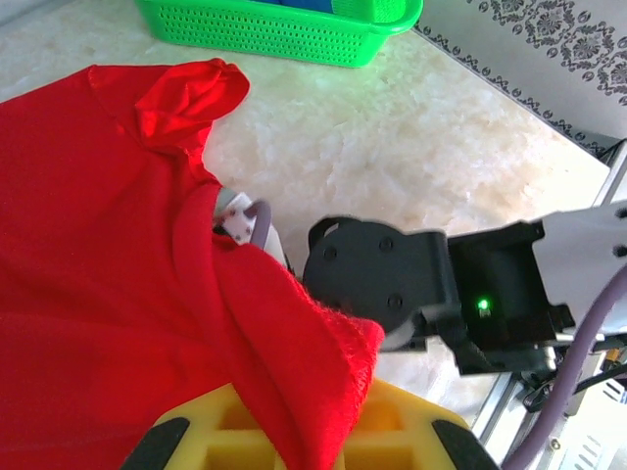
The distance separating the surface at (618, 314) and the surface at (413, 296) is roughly 0.096 m.
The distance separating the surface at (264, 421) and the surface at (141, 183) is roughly 0.387 m.
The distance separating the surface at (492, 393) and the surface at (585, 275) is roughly 0.263 m.
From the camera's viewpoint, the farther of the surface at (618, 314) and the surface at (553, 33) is the surface at (553, 33).
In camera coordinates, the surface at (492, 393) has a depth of 0.393 m.
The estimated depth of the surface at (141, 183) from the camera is 0.407 m.
